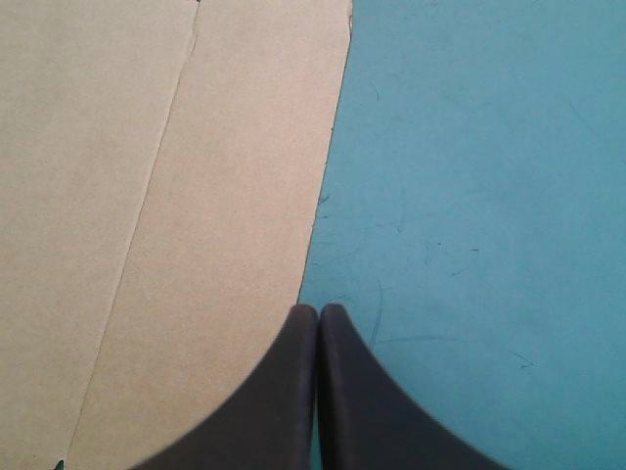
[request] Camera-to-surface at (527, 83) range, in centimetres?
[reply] In camera coordinates, the surface at (527, 83) has a depth of 29.2 centimeters.
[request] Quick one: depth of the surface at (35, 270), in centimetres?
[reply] The image puts the surface at (35, 270) at a depth of 26.3 centimeters.
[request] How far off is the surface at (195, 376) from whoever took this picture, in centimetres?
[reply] Measured from the camera, the surface at (195, 376) is 24.5 centimeters away.
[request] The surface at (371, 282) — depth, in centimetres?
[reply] From the look of it, the surface at (371, 282) is 26.2 centimeters from the camera.
